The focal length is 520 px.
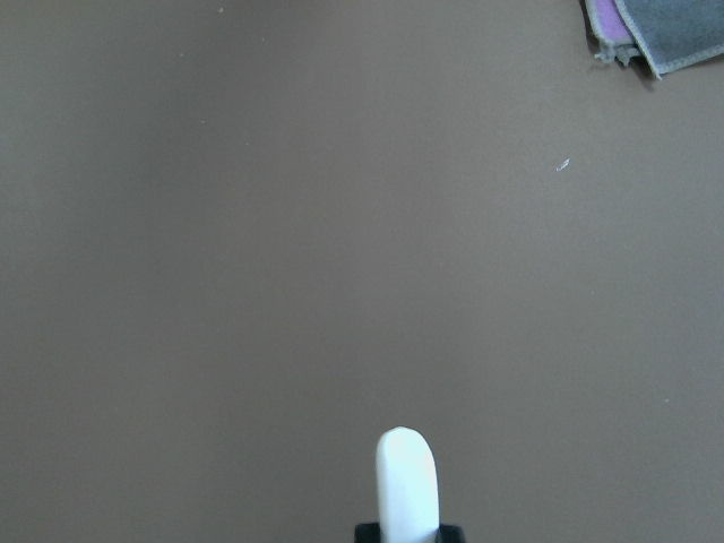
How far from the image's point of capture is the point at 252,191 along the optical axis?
33.2 cm

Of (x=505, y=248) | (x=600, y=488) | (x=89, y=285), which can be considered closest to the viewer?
(x=600, y=488)

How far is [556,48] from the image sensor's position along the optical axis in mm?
338

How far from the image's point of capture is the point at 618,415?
27.5 centimetres

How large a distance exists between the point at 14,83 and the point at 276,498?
0.343 metres

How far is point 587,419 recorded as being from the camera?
27.6 centimetres

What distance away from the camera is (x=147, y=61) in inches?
14.51

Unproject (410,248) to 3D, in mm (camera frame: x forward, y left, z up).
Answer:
(311, -28, 13)

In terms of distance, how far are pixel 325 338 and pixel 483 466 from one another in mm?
110

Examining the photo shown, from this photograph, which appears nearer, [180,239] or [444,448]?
[444,448]

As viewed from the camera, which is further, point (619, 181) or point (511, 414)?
point (619, 181)

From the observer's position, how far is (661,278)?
0.958 feet

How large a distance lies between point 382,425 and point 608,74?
0.257 metres

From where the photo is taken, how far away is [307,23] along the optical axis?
0.363 m

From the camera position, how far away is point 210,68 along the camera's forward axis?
14.22 inches

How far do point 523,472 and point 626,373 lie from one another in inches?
3.01

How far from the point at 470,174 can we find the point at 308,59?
0.451 ft

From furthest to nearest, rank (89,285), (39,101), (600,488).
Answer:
(39,101), (89,285), (600,488)

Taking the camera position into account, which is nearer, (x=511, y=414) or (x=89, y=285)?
(x=511, y=414)

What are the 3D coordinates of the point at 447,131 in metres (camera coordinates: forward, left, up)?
(0.330, -0.053, 0.087)

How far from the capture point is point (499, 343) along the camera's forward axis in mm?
291

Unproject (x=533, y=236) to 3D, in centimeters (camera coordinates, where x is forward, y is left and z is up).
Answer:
(30.6, -9.9, 1.9)

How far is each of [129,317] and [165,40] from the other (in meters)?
0.200
